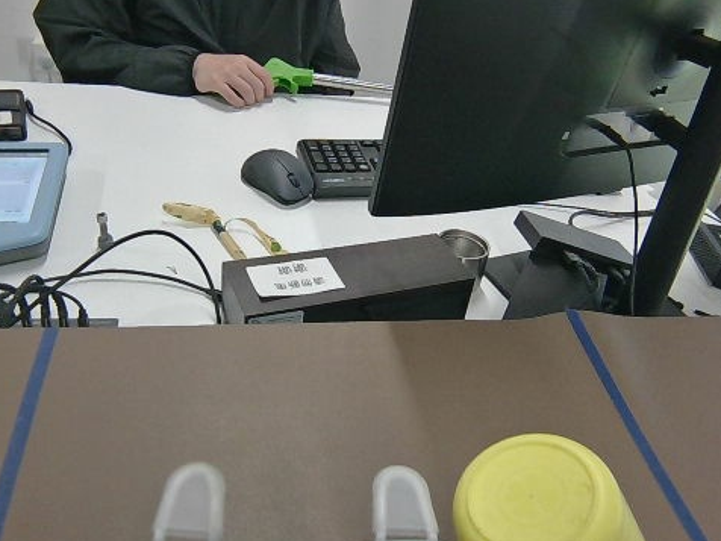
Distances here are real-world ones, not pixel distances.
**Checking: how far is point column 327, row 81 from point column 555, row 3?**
65.1 centimeters

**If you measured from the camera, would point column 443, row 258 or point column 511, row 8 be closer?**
Point column 511, row 8

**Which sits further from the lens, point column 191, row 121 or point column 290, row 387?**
Point column 191, row 121

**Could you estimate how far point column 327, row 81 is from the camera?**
114.1 centimeters

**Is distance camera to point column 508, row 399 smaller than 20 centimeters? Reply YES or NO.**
NO

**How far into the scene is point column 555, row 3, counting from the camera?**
53.1 centimeters

